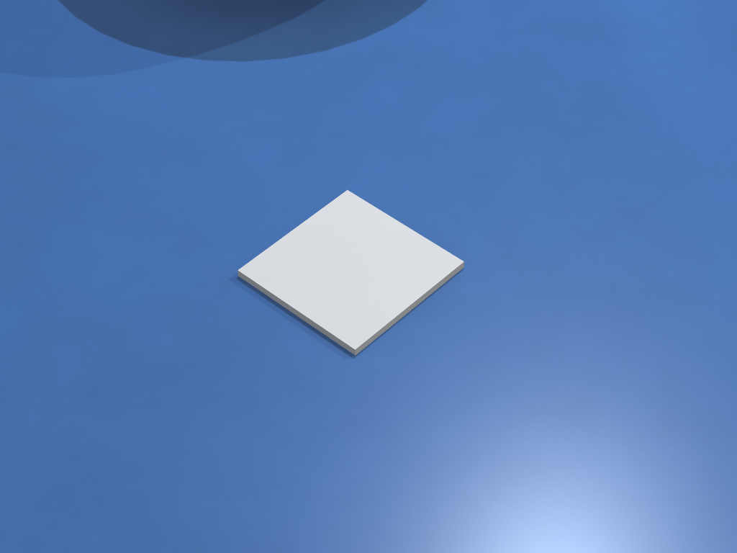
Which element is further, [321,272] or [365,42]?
[365,42]

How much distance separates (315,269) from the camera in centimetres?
62.0

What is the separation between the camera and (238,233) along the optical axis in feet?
2.095

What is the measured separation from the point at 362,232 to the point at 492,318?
65 millimetres

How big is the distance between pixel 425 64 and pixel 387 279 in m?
0.135

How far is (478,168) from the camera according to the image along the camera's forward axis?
2.177 ft

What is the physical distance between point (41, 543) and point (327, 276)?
150 millimetres

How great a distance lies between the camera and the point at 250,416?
573 millimetres

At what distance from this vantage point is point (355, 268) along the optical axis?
2.033 feet

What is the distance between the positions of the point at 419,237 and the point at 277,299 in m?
0.062

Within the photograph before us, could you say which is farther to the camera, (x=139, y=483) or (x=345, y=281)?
(x=345, y=281)

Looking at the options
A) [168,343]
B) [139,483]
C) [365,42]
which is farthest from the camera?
[365,42]

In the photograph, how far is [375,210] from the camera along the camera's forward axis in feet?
2.107

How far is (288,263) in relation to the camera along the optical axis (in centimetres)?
62.2

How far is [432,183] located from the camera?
2.158 feet

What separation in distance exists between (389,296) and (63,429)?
5.06 inches

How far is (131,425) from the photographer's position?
571 millimetres

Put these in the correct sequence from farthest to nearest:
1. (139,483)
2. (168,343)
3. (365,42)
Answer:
(365,42)
(168,343)
(139,483)

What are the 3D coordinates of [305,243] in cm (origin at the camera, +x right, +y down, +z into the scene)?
(-2.4, -1.3, 63.0)

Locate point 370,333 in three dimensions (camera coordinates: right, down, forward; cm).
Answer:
(0.1, 2.0, 59.6)

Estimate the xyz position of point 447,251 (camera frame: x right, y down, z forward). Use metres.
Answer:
(0.030, -0.009, 0.626)

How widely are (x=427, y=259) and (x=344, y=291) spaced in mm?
35

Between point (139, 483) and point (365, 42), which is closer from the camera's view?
point (139, 483)
